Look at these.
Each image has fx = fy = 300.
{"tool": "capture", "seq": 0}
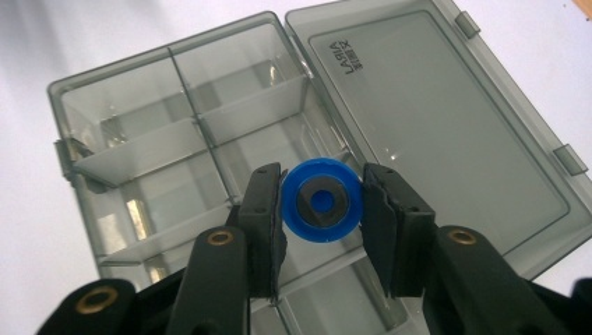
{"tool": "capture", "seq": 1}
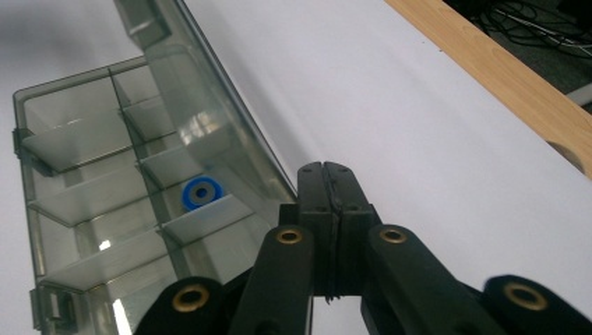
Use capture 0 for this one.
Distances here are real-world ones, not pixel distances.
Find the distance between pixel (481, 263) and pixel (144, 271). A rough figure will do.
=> 17 cm
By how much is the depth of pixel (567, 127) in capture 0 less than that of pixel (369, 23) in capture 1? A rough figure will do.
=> 13 cm
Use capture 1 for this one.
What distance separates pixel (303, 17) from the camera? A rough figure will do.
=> 34 cm
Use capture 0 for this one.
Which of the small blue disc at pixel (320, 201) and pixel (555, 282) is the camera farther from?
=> pixel (555, 282)
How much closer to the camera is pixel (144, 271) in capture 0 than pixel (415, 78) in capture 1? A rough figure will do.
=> 13 cm
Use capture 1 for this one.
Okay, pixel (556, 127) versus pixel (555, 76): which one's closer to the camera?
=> pixel (556, 127)
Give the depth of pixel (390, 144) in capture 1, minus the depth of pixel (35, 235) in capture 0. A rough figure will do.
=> 9 cm
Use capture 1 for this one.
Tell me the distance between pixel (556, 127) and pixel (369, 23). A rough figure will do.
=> 22 cm
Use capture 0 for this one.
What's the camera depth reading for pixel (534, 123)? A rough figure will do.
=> 21 cm
